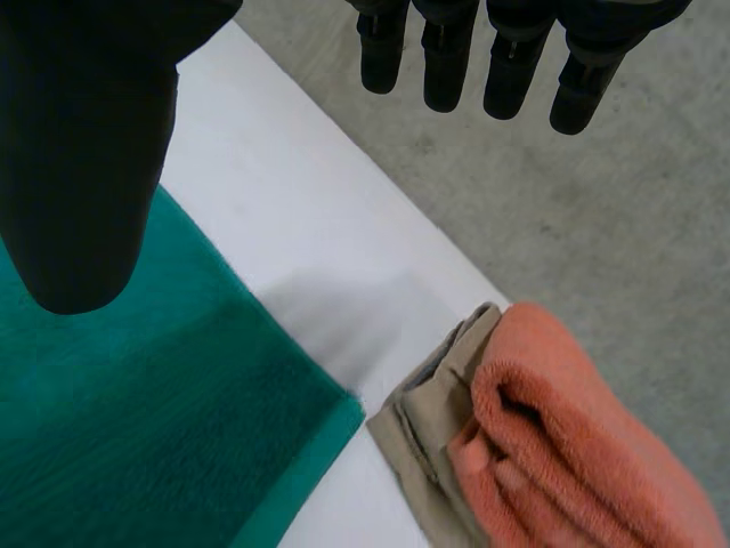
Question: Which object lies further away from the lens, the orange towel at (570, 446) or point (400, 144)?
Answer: The farther one is point (400, 144).

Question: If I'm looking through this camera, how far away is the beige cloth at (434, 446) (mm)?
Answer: About 261 millimeters.

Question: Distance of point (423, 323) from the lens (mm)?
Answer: 435 millimeters from the camera.

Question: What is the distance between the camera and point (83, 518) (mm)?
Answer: Its depth is about 166 millimeters.

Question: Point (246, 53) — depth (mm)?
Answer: About 636 millimeters from the camera.

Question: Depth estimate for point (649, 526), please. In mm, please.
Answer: It's about 201 millimeters away.

